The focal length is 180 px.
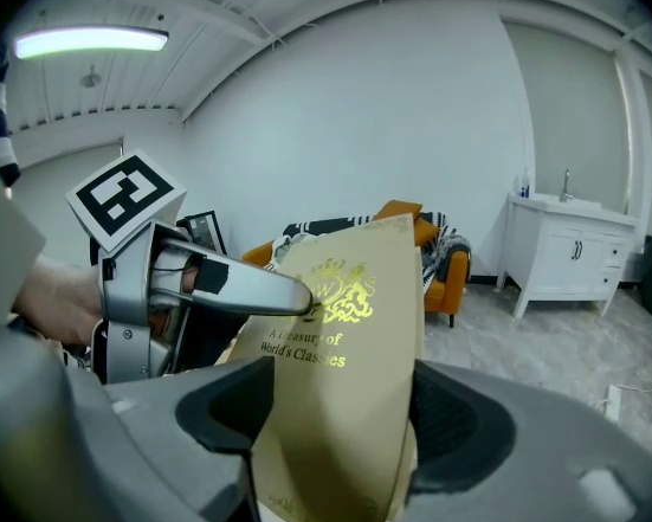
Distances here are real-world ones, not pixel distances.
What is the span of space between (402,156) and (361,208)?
0.550 metres

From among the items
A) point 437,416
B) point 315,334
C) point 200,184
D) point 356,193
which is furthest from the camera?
point 200,184

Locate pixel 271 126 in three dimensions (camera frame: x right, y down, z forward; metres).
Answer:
(-0.586, -1.410, 1.620)

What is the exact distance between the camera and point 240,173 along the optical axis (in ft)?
6.710

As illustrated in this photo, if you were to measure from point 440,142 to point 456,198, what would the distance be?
1.427 feet

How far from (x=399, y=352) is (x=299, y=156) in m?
1.894

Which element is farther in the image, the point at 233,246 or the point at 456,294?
the point at 233,246

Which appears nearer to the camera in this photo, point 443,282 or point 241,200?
point 443,282

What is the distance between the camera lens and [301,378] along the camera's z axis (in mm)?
86

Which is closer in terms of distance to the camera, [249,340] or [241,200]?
[249,340]

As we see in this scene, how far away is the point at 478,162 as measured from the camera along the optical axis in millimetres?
956

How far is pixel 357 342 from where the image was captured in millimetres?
85

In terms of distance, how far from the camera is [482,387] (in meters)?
0.037

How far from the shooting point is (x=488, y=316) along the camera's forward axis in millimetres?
913

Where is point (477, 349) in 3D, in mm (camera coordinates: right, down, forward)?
(841, 492, 733)

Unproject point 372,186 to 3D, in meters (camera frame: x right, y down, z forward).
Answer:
(0.379, -0.630, 1.418)

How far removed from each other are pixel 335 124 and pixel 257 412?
1791mm

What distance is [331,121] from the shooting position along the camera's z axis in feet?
4.427

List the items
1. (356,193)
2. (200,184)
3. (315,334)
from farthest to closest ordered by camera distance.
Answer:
(200,184)
(356,193)
(315,334)

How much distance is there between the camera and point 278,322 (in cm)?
10.3

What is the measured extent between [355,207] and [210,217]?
181.7 cm

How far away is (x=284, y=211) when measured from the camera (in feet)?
6.378

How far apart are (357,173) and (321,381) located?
62.98 inches
